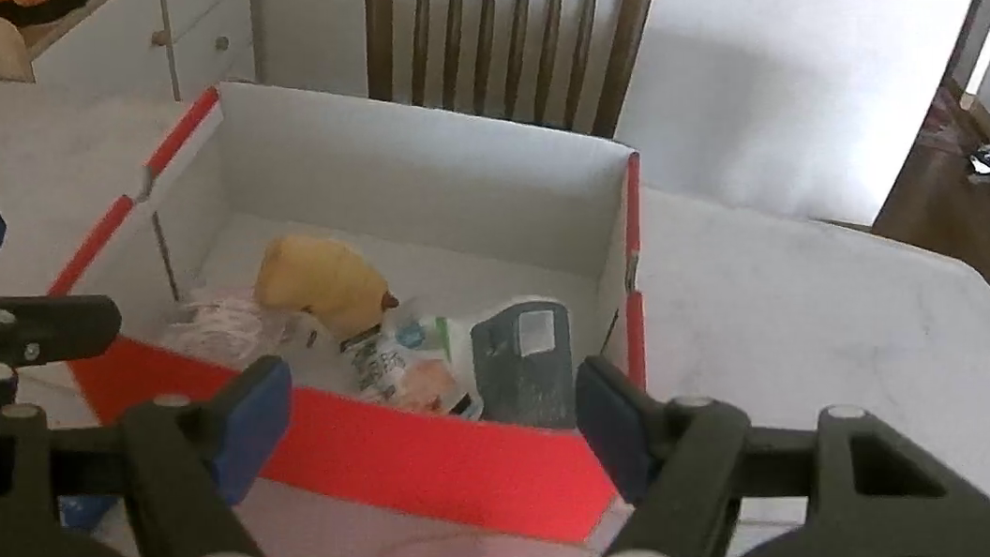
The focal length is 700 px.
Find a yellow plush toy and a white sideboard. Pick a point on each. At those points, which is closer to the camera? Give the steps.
Yellow plush toy: at (317, 281), depth ≈ 36.5 cm
White sideboard: at (153, 17), depth ≈ 88.1 cm
Compare the depths: 36.5 < 88.1
Closer to the camera: yellow plush toy
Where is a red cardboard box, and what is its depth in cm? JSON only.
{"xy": [453, 481], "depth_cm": 30.0}
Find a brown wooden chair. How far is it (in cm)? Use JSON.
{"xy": [509, 17], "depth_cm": 111.2}
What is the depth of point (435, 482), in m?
0.31
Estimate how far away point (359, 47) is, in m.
1.25
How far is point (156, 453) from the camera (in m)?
0.08
